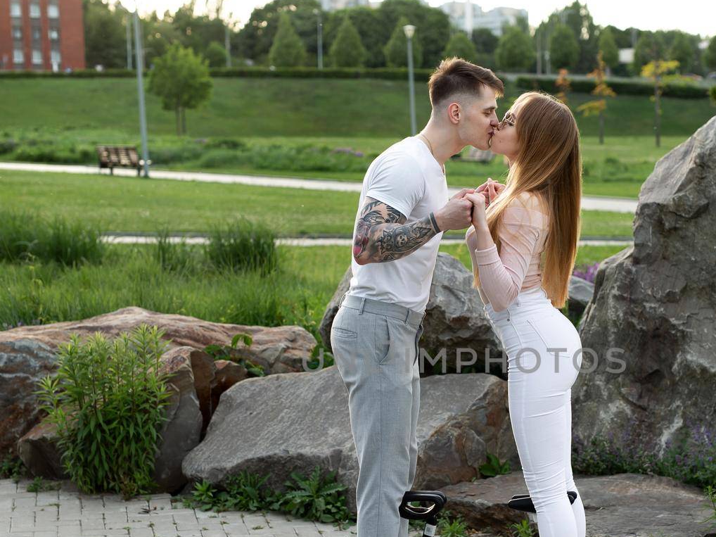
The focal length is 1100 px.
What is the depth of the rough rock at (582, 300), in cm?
832.8
